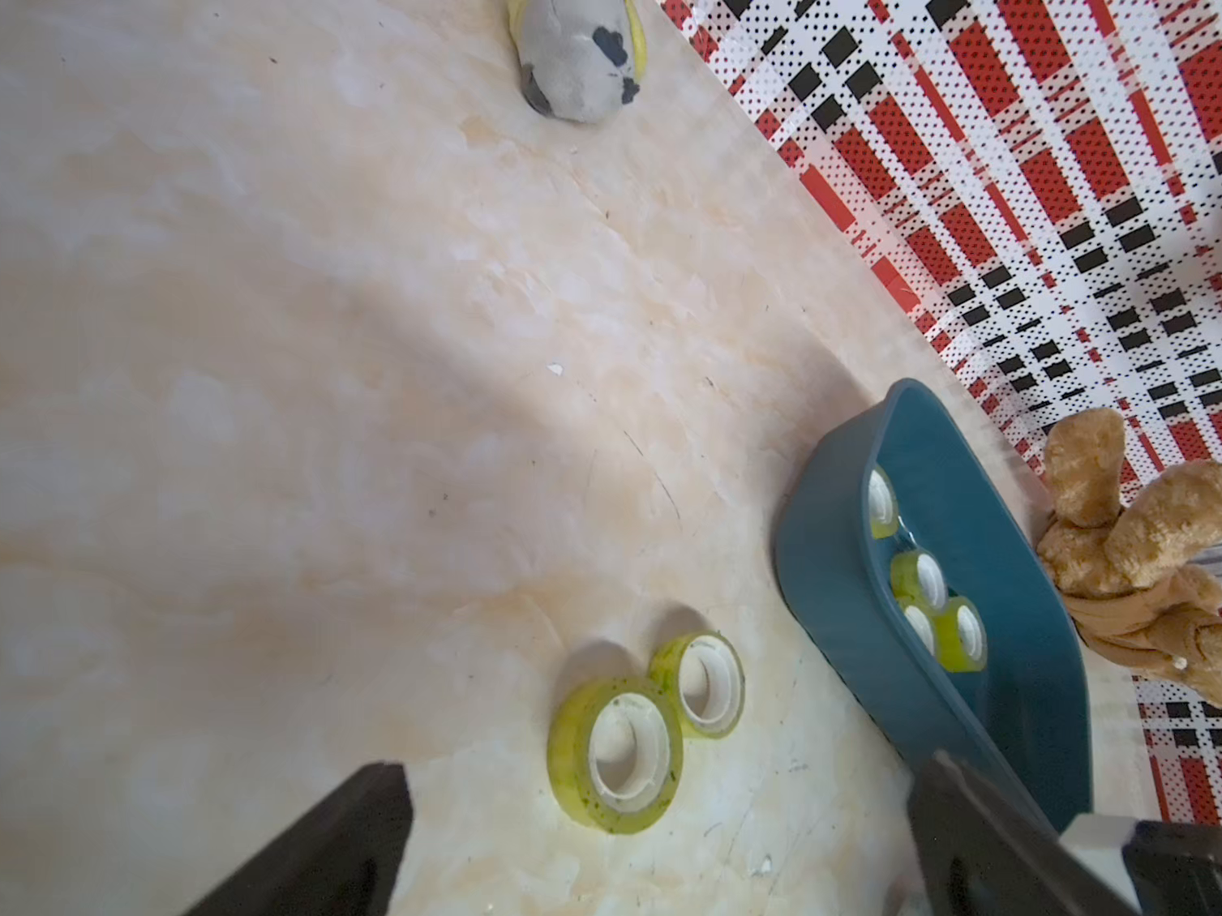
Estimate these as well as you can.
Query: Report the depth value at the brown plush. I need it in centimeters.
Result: ~50.6 cm
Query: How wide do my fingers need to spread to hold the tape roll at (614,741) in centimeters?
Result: ~5.0 cm
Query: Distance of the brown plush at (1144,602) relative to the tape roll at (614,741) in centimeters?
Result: ~55.7 cm
